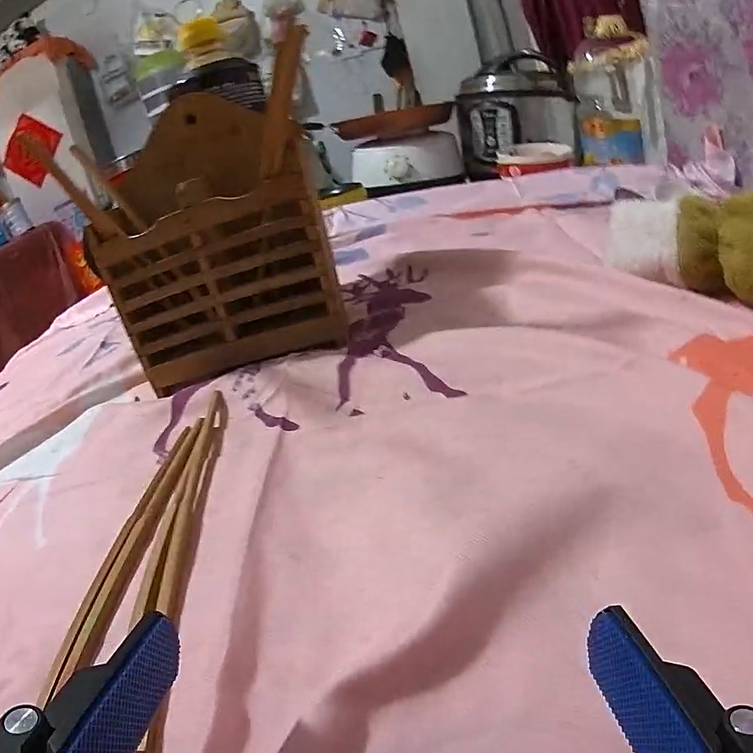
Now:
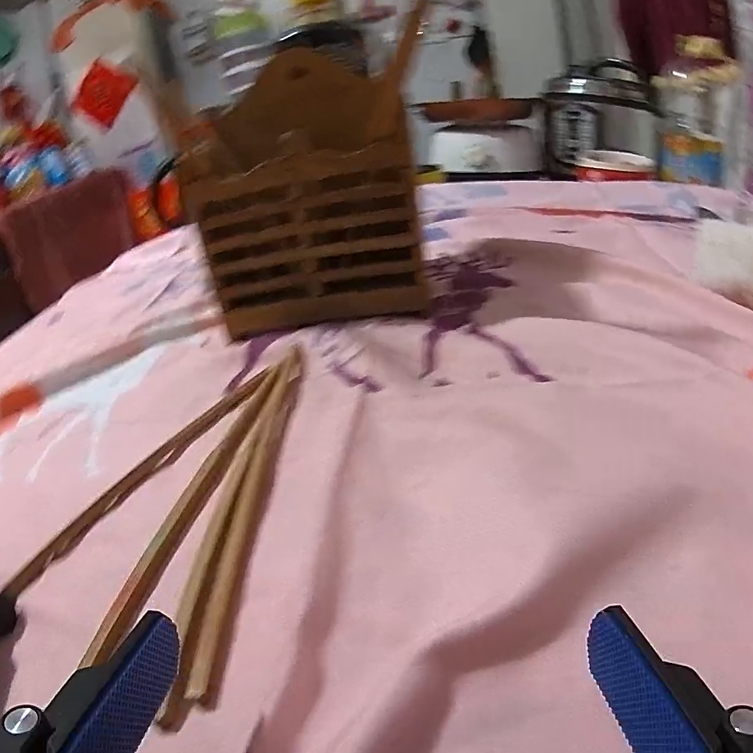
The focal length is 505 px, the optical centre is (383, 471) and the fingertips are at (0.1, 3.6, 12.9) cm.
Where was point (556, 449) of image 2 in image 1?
[470, 465]
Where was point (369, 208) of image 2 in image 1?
[272, 245]
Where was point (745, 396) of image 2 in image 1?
[668, 380]
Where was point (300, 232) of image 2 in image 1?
[208, 279]
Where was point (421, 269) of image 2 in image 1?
[335, 297]
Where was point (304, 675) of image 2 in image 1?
[229, 723]
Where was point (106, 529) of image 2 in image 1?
[53, 598]
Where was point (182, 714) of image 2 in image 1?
out of view
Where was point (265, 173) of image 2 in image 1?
[166, 226]
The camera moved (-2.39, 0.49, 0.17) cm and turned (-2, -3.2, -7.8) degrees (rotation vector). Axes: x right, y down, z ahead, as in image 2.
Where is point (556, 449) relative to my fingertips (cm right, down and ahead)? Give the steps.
Same point in image 1: (470, 465)
Lens distortion: too large to triangulate
Depth ≈ 18.9 cm
Right of the camera ≈ 6.7 cm
Down from the camera ≈ -0.9 cm
From the fingertips = (right, down, depth) - fingertips = (6.7, -0.9, 18.9) - (0.1, 3.6, 12.9) = (6.6, -4.5, 6.0) cm
Between the fingers? no
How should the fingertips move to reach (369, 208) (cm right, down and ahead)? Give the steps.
Same point in image 1: (272, 245)
Lens distortion: too large to triangulate
Depth ≈ 27.1 cm
Right of the camera ≈ -0.9 cm
Down from the camera ≈ -15.6 cm
From the fingertips = (right, down, depth) - fingertips = (-0.9, -15.6, 27.1) - (0.1, 3.6, 12.9) = (-1.0, -19.2, 14.2) cm
Between the fingers? no
